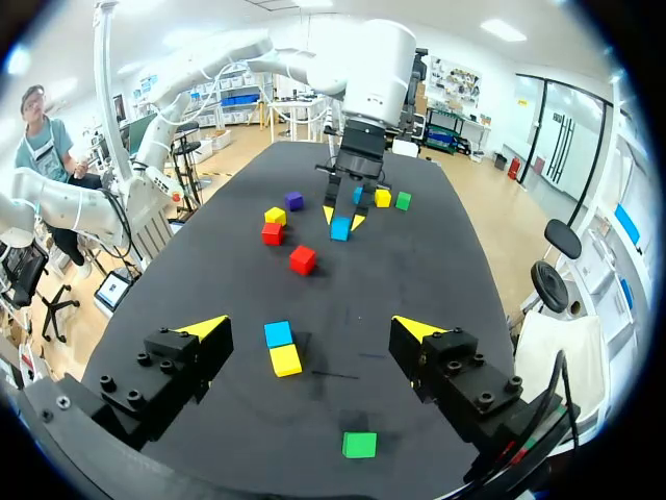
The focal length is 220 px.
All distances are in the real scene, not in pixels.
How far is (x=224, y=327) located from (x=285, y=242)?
0.310 meters

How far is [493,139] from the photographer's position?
320.8 cm

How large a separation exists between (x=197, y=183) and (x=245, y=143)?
1.452 m

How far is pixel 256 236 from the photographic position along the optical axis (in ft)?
1.358

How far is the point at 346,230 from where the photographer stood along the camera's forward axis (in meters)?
0.397

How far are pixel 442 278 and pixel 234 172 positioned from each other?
2.344m

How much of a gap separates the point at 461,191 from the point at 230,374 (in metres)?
2.811

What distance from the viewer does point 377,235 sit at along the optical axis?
0.424m

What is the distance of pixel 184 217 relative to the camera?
1543mm

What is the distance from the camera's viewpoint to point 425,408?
0.623 ft

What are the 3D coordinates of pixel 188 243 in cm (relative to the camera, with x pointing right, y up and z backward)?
(-26.6, -0.1, -39.5)

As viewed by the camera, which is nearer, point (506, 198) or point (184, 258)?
point (184, 258)

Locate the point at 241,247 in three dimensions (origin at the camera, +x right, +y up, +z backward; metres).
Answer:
(-0.143, -0.009, -0.391)

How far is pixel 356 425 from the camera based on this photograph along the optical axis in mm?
184

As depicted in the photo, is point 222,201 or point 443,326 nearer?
point 443,326

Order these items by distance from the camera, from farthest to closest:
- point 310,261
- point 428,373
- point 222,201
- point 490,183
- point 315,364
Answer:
point 490,183, point 222,201, point 310,261, point 315,364, point 428,373

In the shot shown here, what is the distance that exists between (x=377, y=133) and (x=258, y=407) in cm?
40.6

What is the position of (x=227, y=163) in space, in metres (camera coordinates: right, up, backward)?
(-1.125, 0.979, -2.418)

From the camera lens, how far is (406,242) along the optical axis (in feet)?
1.355

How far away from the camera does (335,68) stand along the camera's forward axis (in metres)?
0.278

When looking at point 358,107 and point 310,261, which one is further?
point 310,261

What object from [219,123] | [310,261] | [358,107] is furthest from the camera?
[219,123]

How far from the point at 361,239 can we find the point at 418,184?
1.087 feet
